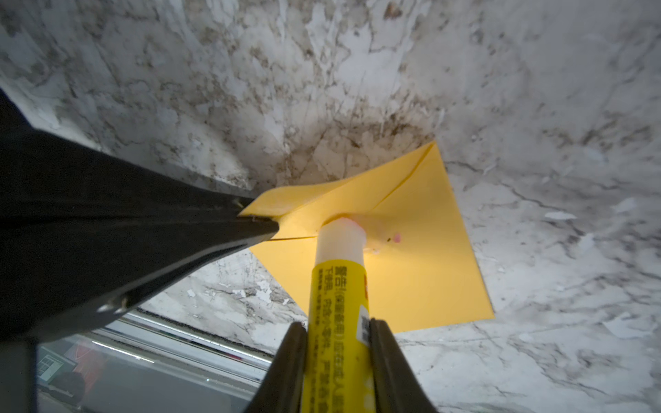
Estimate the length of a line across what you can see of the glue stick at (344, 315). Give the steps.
Actual size: about 1.9 cm
Edges: (308, 315), (368, 315)
Size in pixels = 368 - 308 = 60 px
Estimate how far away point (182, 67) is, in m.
0.093
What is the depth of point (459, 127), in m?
0.089
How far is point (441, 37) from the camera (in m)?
0.076
